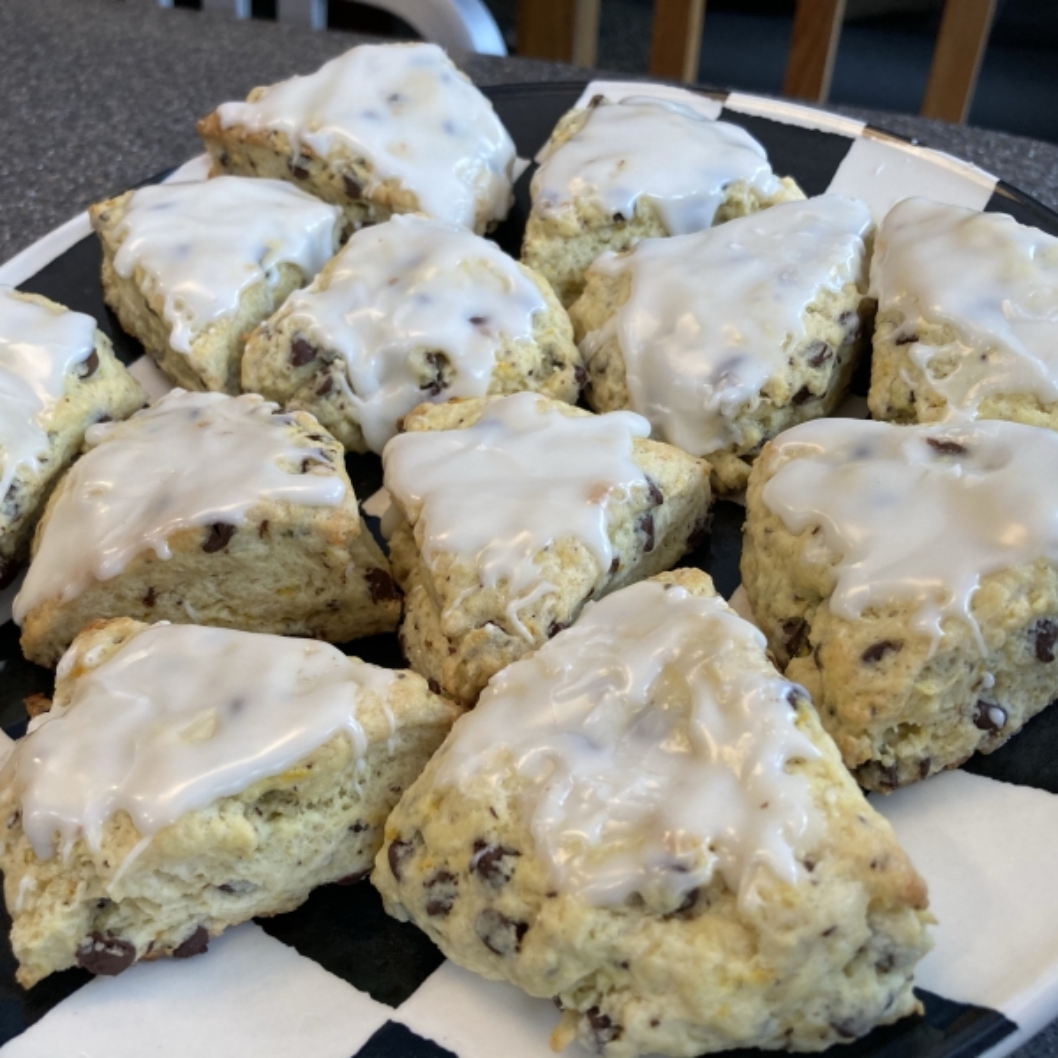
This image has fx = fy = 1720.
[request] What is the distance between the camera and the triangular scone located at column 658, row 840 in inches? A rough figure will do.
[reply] approx. 10 inches
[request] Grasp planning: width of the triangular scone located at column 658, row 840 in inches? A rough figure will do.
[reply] approx. 3 inches
